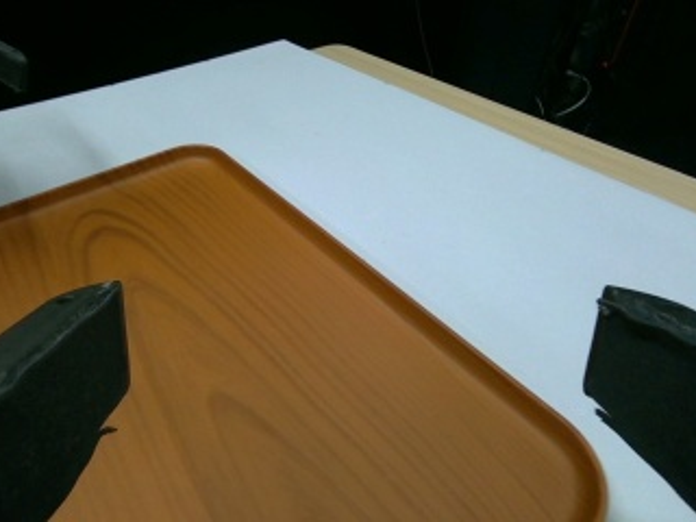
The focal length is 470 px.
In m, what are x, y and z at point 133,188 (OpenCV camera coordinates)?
(-0.174, -0.059, 0.370)

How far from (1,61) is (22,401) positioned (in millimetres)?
331

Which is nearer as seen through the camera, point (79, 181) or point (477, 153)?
point (79, 181)

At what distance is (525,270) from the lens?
315 mm

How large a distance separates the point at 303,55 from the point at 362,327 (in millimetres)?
466

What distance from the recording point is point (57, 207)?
349 millimetres

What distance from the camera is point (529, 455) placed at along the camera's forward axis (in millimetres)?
218

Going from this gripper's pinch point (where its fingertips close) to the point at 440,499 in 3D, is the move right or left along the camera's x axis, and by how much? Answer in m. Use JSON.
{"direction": "right", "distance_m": 0.039}

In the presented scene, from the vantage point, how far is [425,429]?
0.23 meters

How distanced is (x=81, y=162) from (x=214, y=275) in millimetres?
209

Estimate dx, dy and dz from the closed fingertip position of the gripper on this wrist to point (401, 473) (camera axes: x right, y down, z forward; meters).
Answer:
(0.024, 0.087, 0.097)

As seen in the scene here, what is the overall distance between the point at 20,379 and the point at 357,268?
0.809 ft

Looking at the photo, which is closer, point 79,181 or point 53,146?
point 79,181

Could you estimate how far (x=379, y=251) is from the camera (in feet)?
1.07

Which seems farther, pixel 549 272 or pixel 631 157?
pixel 631 157

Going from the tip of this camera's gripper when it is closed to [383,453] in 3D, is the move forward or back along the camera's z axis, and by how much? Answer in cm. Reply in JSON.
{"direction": "forward", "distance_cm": 10.3}

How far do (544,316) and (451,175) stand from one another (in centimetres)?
15.7

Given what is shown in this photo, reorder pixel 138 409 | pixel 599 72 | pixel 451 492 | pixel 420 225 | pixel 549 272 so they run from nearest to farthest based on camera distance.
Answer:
pixel 451 492 → pixel 138 409 → pixel 549 272 → pixel 420 225 → pixel 599 72

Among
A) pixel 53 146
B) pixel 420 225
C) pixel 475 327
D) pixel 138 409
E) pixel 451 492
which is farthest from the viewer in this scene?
pixel 53 146

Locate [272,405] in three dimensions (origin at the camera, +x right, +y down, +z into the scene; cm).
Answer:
(-3.7, 7.2, 23.2)

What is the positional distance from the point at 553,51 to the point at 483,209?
1309 millimetres

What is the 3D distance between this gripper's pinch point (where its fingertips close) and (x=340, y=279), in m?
0.19

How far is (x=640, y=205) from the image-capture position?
374 millimetres

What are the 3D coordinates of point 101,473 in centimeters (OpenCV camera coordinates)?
(-11.0, 9.5, 20.2)

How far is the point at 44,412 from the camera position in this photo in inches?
2.42

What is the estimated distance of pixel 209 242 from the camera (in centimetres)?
32.3

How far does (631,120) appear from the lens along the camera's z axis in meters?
1.58
